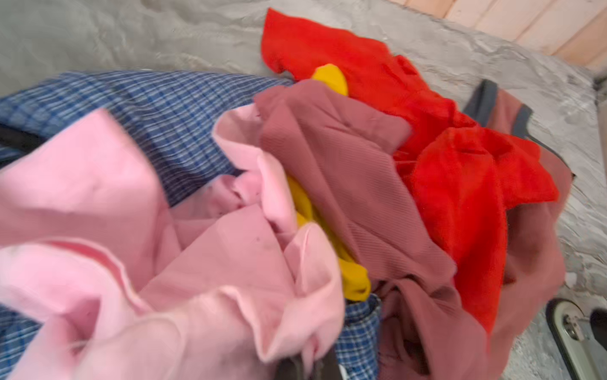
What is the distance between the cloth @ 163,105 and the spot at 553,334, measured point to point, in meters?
approximately 0.420 meters
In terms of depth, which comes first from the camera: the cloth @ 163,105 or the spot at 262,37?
the cloth @ 163,105
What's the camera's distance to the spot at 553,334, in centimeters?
approximately 30.3 centimeters
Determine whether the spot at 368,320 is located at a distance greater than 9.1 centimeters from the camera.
yes
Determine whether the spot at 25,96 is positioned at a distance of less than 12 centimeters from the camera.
no
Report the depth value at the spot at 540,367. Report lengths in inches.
approximately 11.5 inches
